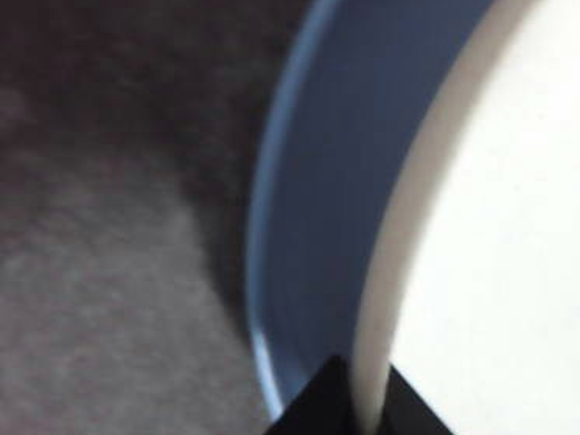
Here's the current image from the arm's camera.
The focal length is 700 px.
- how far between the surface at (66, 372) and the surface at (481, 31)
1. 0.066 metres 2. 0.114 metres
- 2. 0.114 metres
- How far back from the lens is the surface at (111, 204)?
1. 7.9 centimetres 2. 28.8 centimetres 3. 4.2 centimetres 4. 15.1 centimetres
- 4. 15.1 centimetres
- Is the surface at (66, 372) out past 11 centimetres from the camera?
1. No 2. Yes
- 2. Yes
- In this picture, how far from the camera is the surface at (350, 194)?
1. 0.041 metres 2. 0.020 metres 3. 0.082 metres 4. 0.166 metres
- 4. 0.166 metres
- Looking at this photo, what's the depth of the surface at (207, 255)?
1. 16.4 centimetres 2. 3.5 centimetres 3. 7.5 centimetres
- 1. 16.4 centimetres
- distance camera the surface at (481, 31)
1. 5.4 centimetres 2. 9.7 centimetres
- 2. 9.7 centimetres
